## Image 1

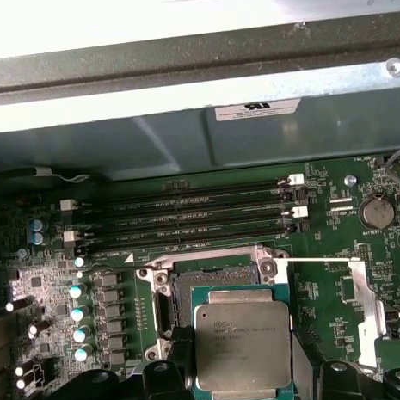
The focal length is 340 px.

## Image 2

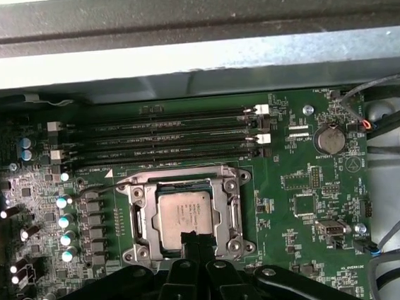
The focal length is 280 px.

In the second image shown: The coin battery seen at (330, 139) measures 2.3cm across.
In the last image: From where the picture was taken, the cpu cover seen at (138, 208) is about 21.2cm away.
